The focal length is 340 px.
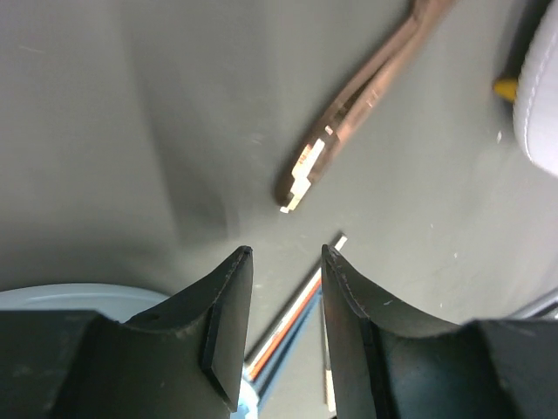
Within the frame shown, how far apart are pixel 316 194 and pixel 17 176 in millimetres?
117

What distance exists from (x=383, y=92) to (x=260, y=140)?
0.058 metres

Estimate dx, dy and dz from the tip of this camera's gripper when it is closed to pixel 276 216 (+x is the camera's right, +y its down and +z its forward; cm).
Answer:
(-0.4, -1.6, 1.3)

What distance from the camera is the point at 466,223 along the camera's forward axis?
257mm

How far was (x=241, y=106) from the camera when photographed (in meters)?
0.124

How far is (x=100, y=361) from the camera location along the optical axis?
37mm

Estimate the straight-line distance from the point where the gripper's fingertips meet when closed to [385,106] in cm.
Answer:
8.2

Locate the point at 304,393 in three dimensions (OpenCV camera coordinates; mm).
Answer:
(18, 157, 291)

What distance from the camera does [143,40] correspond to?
0.324ft

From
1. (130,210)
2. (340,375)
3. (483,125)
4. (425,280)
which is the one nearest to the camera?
(340,375)

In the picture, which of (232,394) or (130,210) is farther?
(130,210)

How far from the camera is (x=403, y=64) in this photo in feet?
0.470

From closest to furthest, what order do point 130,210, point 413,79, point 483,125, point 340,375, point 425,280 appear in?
point 340,375
point 130,210
point 413,79
point 483,125
point 425,280

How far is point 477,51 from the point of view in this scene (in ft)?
0.538

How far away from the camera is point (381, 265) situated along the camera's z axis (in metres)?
0.233

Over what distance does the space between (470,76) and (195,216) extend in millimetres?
152

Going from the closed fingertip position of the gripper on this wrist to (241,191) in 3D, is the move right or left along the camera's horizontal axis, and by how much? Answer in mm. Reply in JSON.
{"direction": "left", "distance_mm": 19}

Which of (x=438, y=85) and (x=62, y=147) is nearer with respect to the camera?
(x=62, y=147)

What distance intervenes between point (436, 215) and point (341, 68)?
0.455 ft

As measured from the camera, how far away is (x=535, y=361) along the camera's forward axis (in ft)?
0.101

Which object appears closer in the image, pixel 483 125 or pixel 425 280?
pixel 483 125

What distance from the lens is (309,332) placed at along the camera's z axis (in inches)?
9.32

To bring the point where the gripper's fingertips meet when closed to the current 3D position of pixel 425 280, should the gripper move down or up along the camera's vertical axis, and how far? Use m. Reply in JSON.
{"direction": "down", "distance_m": 0.039}

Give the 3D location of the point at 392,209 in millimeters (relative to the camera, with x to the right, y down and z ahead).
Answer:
(65, 0, 203)

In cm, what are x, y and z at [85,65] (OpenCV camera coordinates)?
(-5.6, -4.1, 9.5)

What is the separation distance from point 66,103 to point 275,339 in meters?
0.173

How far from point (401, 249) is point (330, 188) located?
95 millimetres
